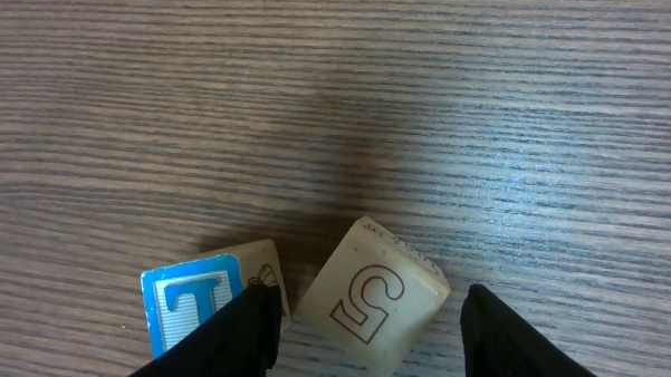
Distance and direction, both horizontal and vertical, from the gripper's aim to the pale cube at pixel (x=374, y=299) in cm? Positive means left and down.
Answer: (-0.5, -0.4)
